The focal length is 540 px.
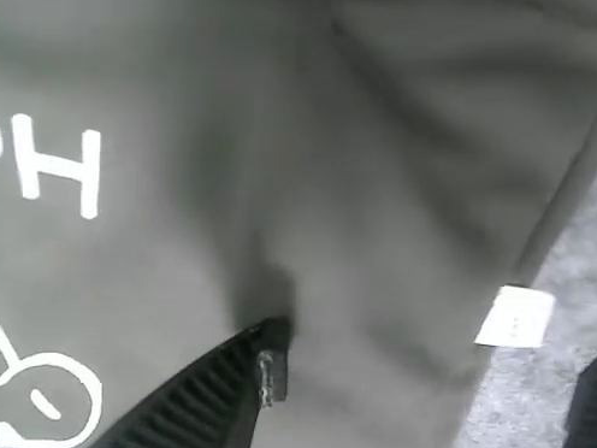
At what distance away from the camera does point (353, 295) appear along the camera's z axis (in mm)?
148

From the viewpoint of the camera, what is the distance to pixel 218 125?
0.132 m

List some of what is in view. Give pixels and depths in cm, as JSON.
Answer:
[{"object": "dark shirt", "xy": [324, 128], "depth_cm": 13.0}]

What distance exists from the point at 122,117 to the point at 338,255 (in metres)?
0.063

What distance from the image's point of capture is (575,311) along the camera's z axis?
0.146 metres

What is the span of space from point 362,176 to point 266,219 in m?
0.027

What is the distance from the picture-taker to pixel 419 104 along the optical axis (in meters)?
0.126

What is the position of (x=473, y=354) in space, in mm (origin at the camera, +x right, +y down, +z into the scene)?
(51, 38, 154)

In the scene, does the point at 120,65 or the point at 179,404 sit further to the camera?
the point at 120,65

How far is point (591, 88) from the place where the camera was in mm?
122

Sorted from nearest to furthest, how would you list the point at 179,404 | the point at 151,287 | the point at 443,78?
the point at 179,404 < the point at 443,78 < the point at 151,287

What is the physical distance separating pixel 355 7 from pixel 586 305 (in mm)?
99

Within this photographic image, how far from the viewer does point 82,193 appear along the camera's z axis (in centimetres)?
13.9

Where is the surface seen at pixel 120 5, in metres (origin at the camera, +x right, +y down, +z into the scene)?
(-0.039, -0.048, 0.123)

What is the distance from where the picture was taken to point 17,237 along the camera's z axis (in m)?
0.146

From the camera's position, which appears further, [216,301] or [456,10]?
[216,301]

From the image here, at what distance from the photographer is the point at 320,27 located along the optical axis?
0.121 meters
